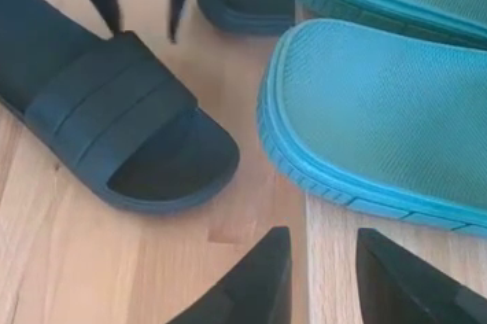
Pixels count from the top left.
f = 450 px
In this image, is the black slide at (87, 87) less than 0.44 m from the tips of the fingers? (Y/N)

Y

